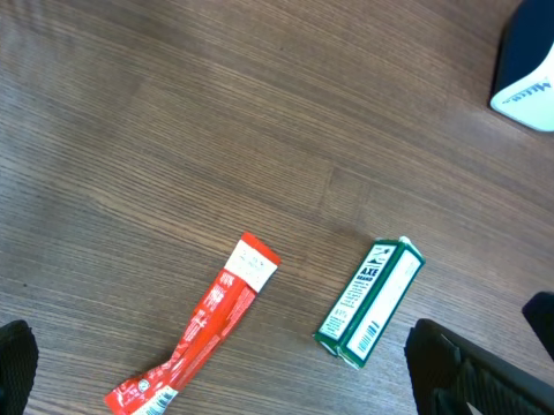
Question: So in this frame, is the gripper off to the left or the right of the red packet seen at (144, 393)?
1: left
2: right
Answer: 2

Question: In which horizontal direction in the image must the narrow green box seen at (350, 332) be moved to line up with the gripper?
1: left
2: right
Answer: 1

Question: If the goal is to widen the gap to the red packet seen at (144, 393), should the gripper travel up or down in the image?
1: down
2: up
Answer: 2

